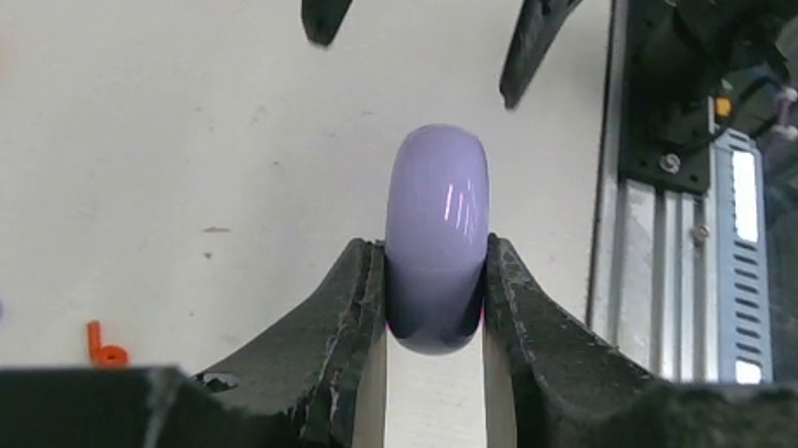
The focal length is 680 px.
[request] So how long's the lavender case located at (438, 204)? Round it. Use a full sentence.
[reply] The estimate for the length of the lavender case located at (438, 204) is 5 cm.
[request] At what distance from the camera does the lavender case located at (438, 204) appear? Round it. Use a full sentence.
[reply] Looking through the camera, the lavender case located at (438, 204) is about 13 cm away.
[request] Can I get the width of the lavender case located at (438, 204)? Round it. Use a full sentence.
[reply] The span of the lavender case located at (438, 204) from edge to edge is 2 cm.
